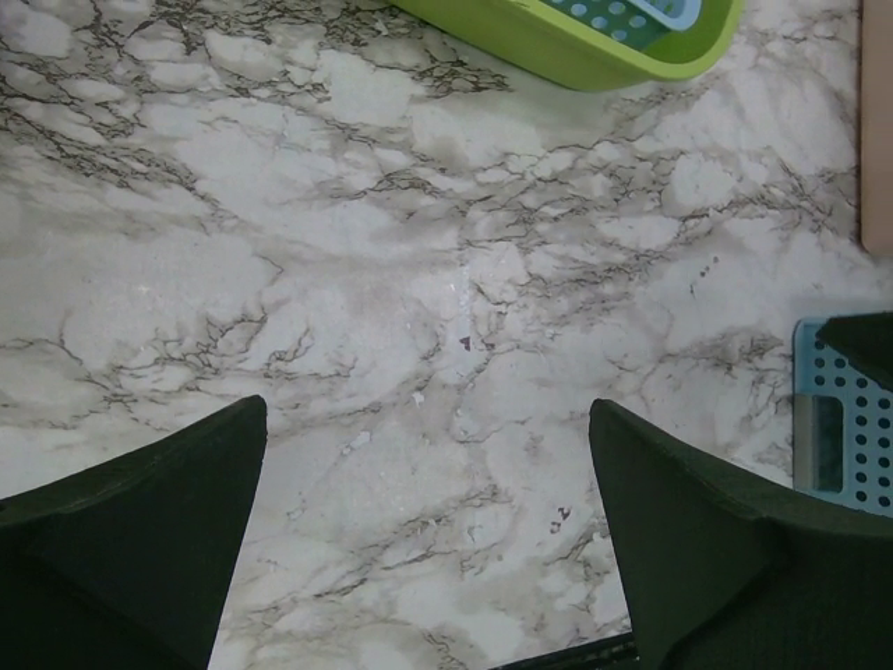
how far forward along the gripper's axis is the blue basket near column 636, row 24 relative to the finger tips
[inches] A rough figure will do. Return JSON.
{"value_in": 10}
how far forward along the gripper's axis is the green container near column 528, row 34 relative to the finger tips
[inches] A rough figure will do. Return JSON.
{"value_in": 10}
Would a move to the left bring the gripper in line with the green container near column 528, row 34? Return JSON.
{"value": false}
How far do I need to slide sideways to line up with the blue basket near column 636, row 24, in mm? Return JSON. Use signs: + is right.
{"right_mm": 113}
